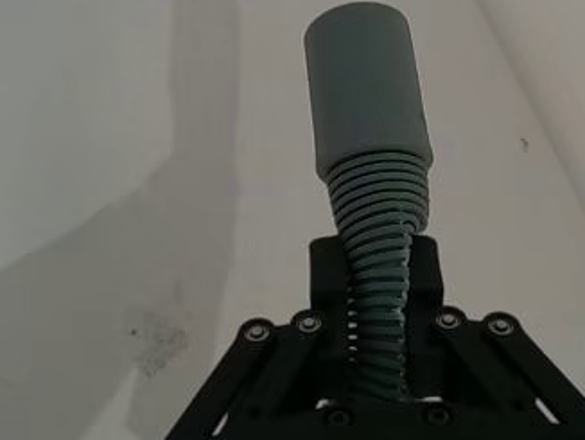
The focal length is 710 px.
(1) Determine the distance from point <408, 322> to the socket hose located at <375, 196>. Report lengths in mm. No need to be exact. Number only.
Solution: 29
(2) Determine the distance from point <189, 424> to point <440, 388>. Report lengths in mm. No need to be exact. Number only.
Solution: 53
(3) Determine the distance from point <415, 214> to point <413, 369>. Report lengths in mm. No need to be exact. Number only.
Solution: 35
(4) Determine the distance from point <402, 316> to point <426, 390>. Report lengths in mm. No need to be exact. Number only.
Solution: 16
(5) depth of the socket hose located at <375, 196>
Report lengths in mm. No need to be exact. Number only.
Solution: 160
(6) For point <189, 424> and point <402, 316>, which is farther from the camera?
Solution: point <402, 316>
